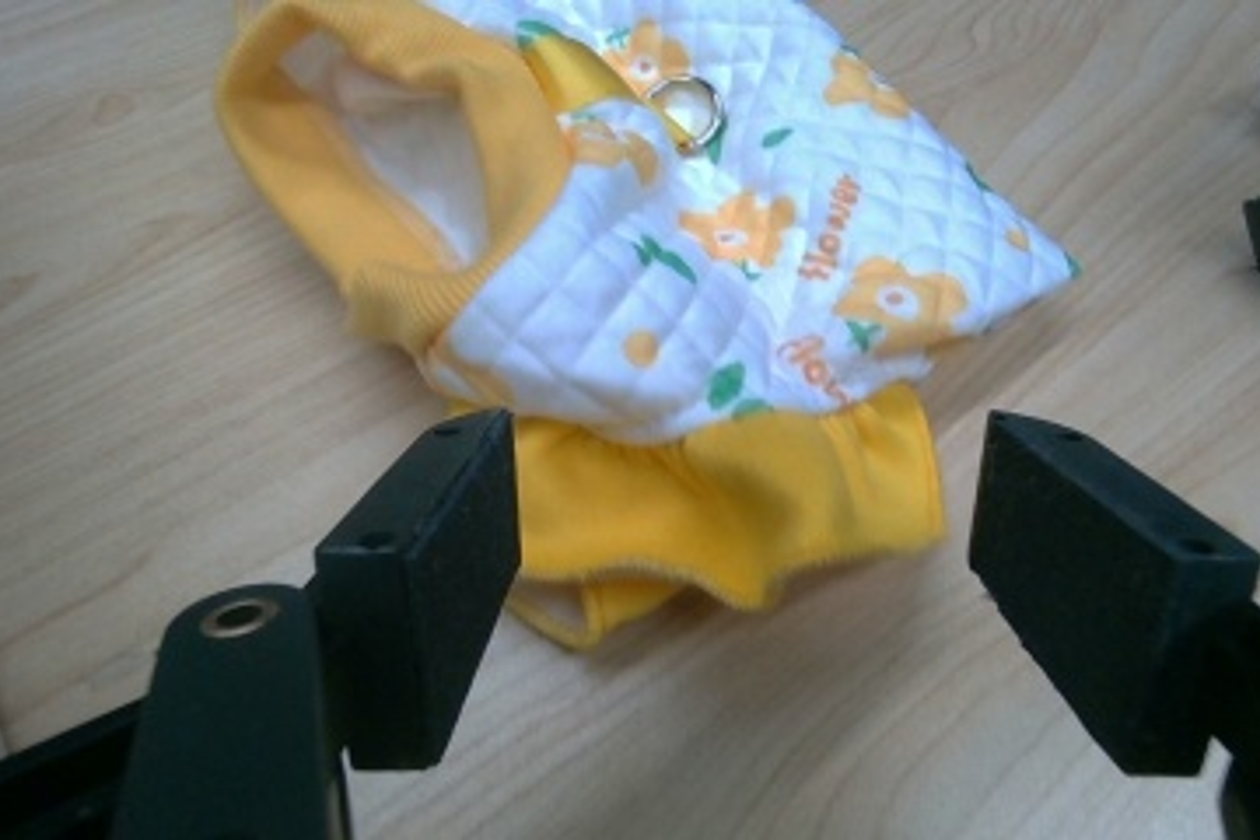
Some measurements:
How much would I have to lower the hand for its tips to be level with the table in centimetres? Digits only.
4.7
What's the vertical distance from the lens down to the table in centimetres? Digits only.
14.6
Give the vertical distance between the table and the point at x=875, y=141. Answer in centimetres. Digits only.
2.7
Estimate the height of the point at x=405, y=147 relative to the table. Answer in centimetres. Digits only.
2.5
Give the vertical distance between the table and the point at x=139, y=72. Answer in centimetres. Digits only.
0.0
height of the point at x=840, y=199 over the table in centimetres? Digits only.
2.6
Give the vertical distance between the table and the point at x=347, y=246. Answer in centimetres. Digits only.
2.0
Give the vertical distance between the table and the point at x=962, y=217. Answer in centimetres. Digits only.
2.5
